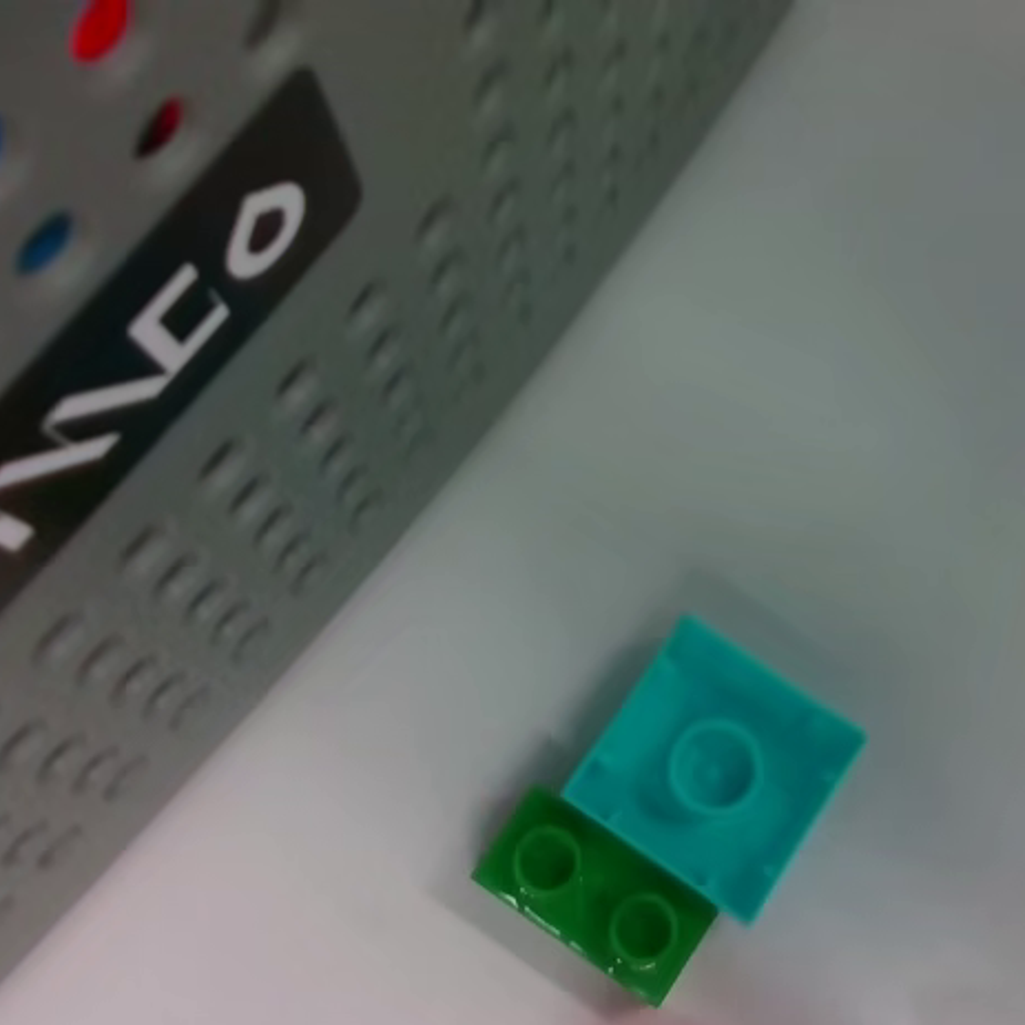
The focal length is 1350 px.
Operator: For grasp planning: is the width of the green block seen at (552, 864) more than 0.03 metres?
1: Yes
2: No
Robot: 2
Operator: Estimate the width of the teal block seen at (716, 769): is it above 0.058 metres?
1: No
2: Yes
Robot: 1
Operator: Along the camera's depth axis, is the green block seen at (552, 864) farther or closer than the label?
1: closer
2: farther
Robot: 2
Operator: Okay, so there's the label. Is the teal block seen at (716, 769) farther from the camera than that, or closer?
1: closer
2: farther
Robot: 2
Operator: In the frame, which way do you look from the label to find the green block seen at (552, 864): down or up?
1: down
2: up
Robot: 1
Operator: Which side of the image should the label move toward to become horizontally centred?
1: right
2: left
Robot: 1
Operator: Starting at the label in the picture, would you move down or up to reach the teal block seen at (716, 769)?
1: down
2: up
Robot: 1
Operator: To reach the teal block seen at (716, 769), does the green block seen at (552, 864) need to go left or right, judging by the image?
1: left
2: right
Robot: 2
